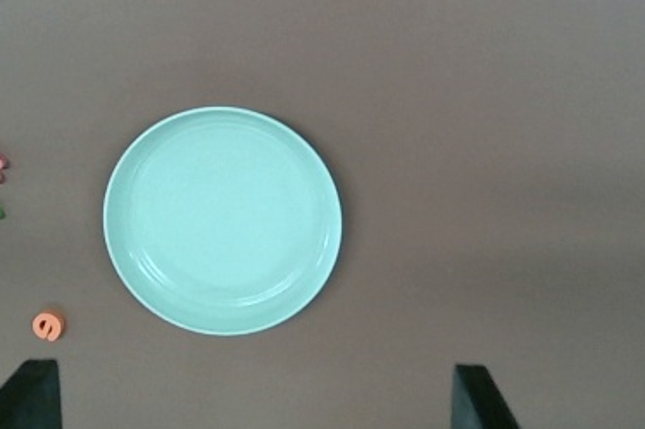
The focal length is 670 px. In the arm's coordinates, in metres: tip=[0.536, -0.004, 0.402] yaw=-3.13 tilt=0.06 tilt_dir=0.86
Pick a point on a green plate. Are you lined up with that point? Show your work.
Green plate: pixel (225, 221)
Going straight down, the gripper lands at: (306, 131)
Gap right in the image: about -0.071 m
Gap up in the image: about -0.078 m
Image right, in the arm's axes = (cos(yaw), sin(yaw)) = (cos(-3.13), sin(-3.13)) = (-1.000, -0.012)
Image up, in the arm's axes = (-sin(yaw), cos(yaw)) = (0.012, -1.000)
Move = gap right * image right + gap up * image up = -0.071 * (-1.000, -0.012) + (-0.078) * (0.012, -1.000) = (0.070, 0.079) m
Target = tip + move = (0.536, -0.004) + (0.070, 0.079) = (0.606, 0.075) m
Distance to move = sqrt(0.070^2 + 0.079^2) = 0.106 m
Lined up (within 0.02 m)? 0.106 >= 0.02, so no
